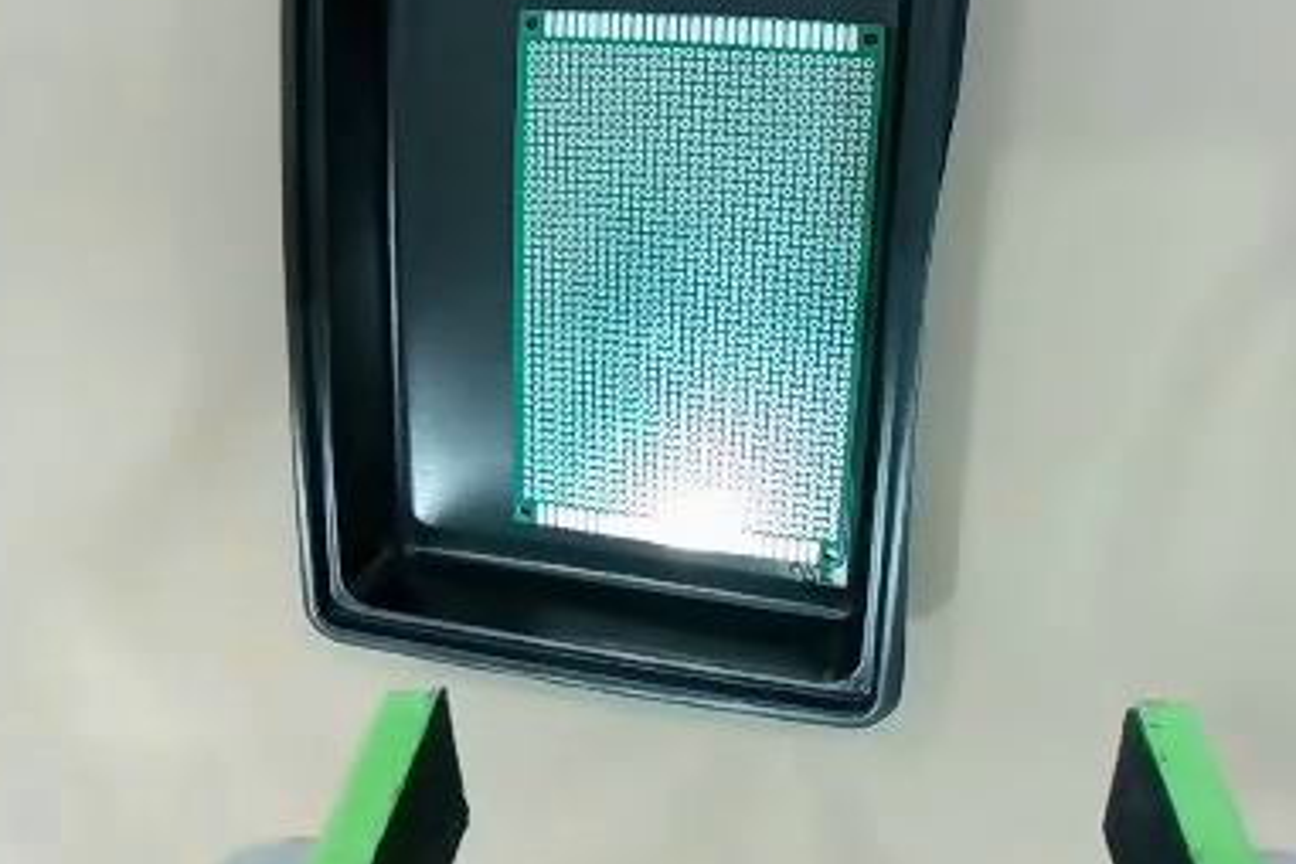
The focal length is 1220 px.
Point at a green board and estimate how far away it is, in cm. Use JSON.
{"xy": [705, 290], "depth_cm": 26.3}
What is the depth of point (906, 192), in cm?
22.4
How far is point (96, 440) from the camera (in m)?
0.310
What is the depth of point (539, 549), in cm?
28.8
